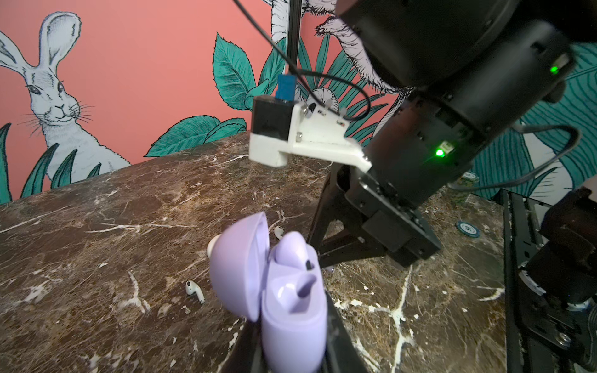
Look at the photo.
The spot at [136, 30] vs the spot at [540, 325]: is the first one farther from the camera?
Yes
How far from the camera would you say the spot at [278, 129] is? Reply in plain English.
15.2 cm.
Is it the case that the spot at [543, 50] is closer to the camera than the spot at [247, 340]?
No
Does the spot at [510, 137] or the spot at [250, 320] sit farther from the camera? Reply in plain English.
The spot at [510, 137], by depth.
